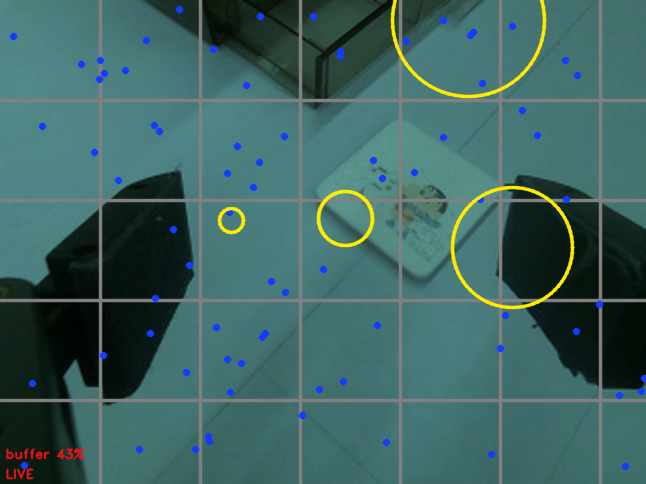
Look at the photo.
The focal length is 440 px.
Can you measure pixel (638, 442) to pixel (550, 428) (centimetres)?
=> 2.7 cm
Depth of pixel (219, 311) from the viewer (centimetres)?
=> 16.3 cm
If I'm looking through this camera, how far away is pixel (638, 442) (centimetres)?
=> 14.0 cm
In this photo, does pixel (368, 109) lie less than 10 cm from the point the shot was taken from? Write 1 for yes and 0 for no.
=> 0
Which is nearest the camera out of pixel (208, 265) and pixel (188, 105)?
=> pixel (208, 265)
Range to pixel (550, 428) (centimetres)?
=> 14.3 cm
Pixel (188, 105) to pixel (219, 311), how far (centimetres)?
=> 10.6 cm
